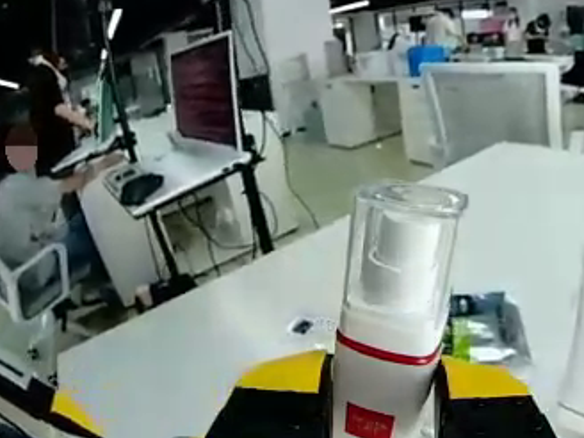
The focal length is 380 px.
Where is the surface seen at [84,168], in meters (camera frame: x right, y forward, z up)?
(-0.984, 1.557, 0.204)

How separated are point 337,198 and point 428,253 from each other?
2.696m

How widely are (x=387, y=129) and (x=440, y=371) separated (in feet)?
13.225

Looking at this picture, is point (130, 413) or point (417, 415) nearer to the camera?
point (417, 415)

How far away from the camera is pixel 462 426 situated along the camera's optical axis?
0.066 m

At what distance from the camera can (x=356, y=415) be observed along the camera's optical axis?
0.340 ft

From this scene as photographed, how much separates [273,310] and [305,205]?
2273mm

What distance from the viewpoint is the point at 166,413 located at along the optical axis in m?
0.358

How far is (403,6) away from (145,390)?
5.952 metres

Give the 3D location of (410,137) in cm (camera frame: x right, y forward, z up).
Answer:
(96.0, 292.1, 66.4)

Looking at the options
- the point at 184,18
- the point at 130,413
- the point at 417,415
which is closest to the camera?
the point at 417,415

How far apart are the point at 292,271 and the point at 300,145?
156.88 inches

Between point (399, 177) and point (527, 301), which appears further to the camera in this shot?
point (399, 177)

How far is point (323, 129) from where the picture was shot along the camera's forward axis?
4375 mm

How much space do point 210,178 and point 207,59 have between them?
25.1 centimetres

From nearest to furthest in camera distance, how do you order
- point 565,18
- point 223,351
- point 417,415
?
point 417,415, point 223,351, point 565,18

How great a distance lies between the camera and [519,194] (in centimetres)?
62.7

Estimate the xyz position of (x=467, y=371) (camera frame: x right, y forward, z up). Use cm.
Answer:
(4.5, 8.9, -4.3)

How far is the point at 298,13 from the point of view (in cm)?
426.3

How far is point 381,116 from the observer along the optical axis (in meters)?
3.813

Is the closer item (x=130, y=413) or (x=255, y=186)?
(x=130, y=413)

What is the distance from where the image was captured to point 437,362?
0.095 meters

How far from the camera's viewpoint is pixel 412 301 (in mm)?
87
